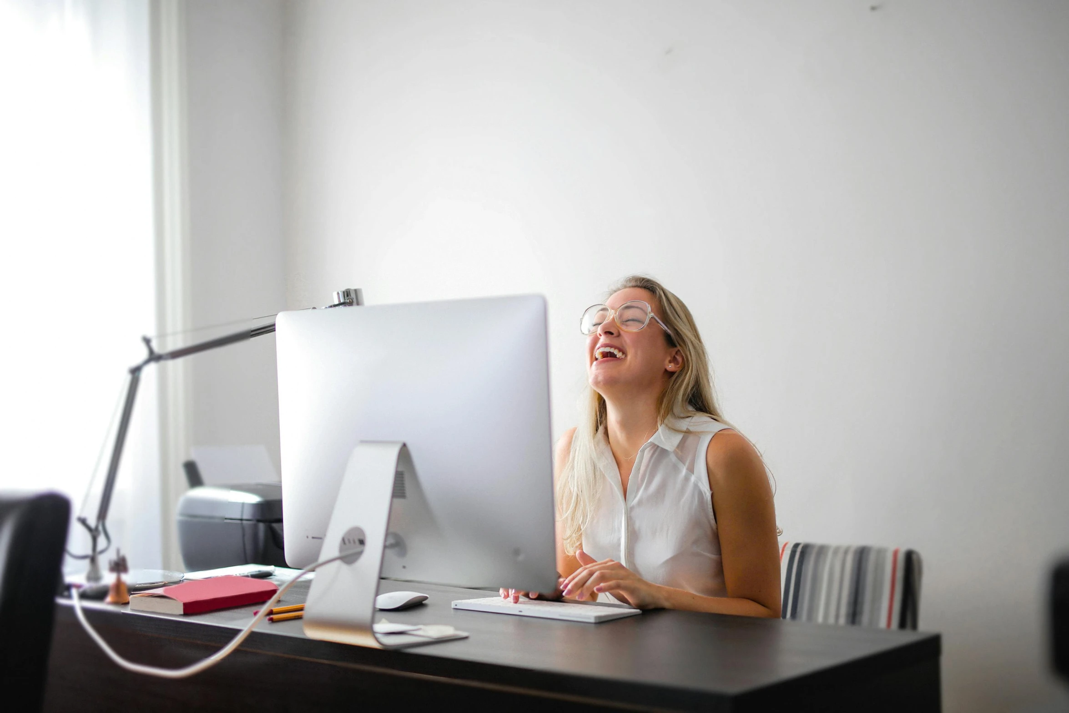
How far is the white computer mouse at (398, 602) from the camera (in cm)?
155.9
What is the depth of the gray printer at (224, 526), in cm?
252.1
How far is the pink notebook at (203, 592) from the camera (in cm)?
153.9
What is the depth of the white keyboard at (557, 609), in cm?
146.9
